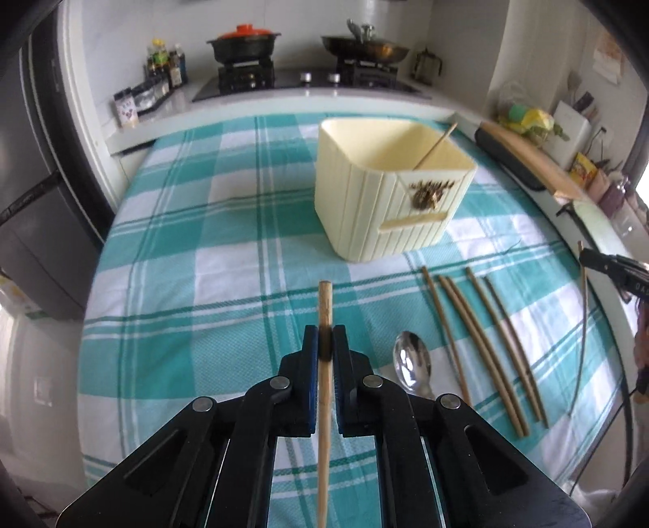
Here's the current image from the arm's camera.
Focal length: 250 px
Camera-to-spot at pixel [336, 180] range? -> 9.5 inches
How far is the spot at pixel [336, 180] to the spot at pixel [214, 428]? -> 9.2 inches
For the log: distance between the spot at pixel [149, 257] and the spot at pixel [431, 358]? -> 14.2 inches
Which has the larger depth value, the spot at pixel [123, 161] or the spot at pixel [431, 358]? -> the spot at pixel [123, 161]
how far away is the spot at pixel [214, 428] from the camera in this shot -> 2.4 inches
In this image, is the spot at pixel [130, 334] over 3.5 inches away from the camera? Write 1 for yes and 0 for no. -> 1
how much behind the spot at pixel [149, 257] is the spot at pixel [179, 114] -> 7.2 inches
